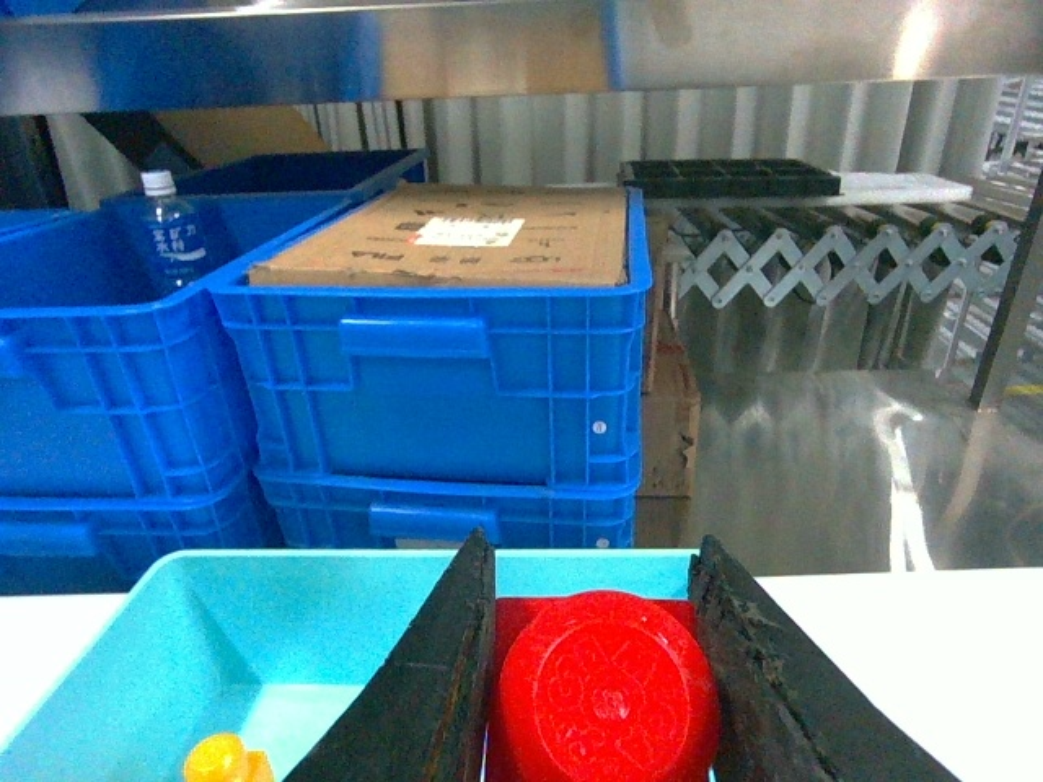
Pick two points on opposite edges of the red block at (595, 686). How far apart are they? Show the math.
Actual size ≈ 2.7 cm
Edge pixels: (496, 686), (714, 686)
Apparent size = 714 − 496 = 218 px
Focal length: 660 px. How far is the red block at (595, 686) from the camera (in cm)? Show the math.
Depth = focal length × actual size / apparent size = 660 × 2.7 / 218 = 8.2 cm
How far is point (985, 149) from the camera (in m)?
1.81
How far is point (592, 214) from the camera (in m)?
0.69
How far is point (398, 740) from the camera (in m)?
0.06
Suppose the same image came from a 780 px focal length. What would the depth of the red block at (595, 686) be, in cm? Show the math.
Depth = focal length × actual size / apparent size = 780 × 2.7 / 218 = 9.7 cm
